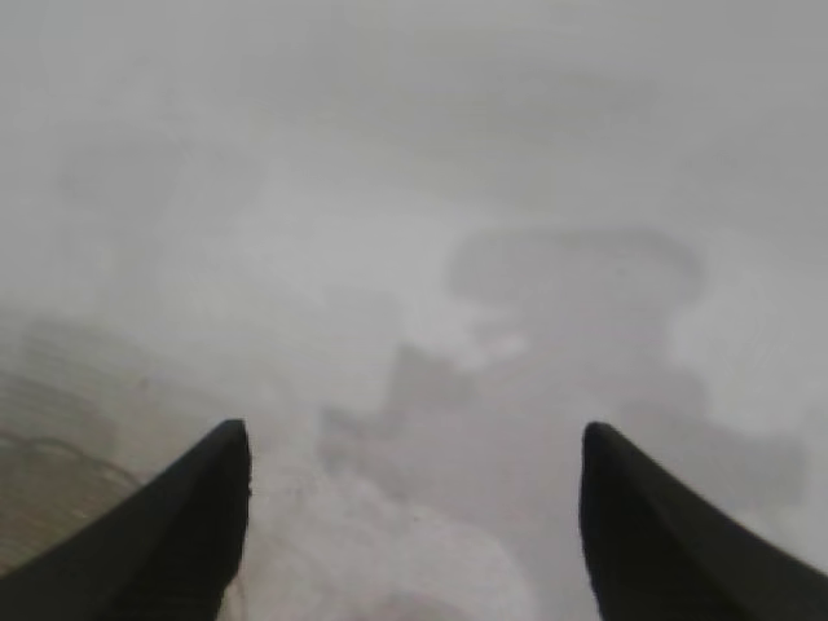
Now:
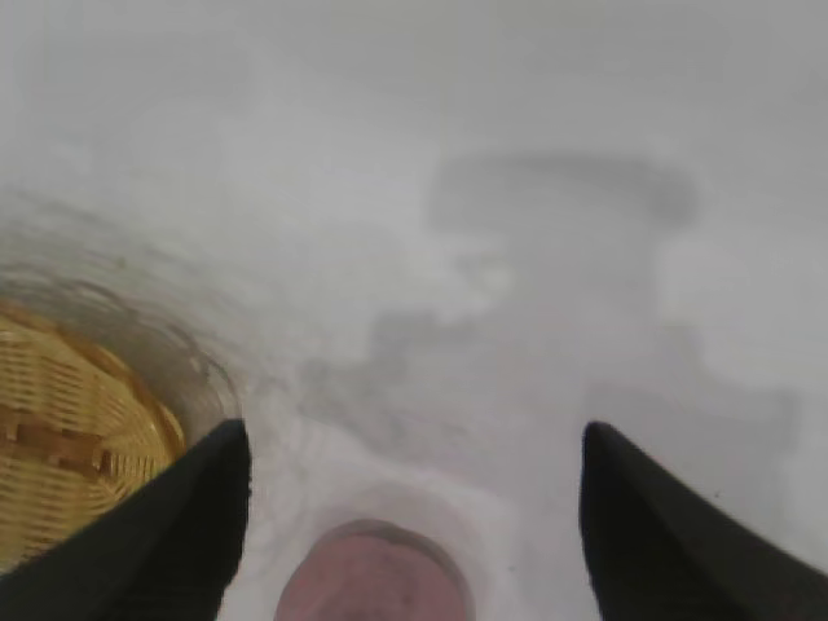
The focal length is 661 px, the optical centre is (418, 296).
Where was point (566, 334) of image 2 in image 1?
[566, 435]
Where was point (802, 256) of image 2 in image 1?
[784, 352]
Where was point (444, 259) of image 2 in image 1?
[445, 367]
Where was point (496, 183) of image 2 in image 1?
[489, 293]
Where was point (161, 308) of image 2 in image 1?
[180, 426]
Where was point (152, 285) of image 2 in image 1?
[171, 404]
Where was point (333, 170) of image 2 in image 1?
[338, 288]
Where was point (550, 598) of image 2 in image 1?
out of view
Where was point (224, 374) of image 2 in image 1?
hidden
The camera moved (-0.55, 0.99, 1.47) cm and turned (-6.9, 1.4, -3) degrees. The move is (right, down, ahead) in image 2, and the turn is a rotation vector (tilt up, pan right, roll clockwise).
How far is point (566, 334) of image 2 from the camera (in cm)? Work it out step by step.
Same point in image 1: (566, 435)
Lens distortion: small
Without the rotation = (566, 435) rotated by (6.9, -1.4, 3) degrees = (541, 360)
Disparity in y = 360 − 334 = 26 px
Pixels from centre = 360 − 296 = 64 px
Depth = (focal length × move down − pixels from centre × move ahead) ÷ disparity = (661 × 0.99 − 64 × 1.47) ÷ 26 = (654.39 − 94.08) ÷ 26 = 560.31 ÷ 26 = 21.6 cm
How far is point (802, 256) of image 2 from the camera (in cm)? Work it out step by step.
Same point in image 1: (784, 352)
Lens distortion: small
Without the rotation = (784, 352) rotated by (6.9, -1.4, 3) degrees = (760, 290)
Disparity in x = 760 − 802 = -42 px
Pixels from centre = 760 − 418 = 342 px
Depth = (focal length × move right − pixels from centre × move ahead) ÷ disparity = (661 × (-0.55) − 342 × 1.47) ÷ (-42) = (-363.55 − 502.74) ÷ (-42) = -866.29 ÷ (-42) = 20.6 cm
